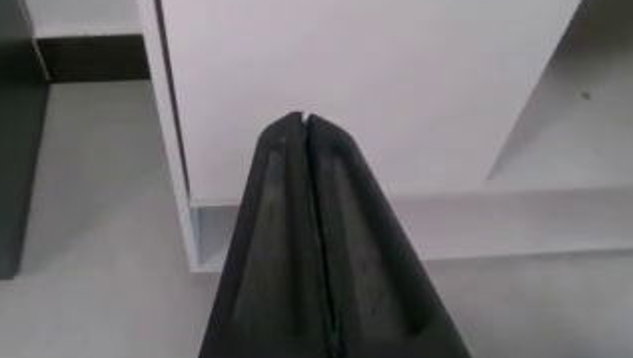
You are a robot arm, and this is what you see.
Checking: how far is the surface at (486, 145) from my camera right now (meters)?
0.496 m
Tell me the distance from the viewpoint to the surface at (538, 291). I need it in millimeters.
648 mm
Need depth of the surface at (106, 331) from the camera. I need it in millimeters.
590 mm
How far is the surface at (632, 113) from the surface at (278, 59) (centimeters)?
35.3 cm
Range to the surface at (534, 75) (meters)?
0.437 m
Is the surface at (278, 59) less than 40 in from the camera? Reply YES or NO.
YES
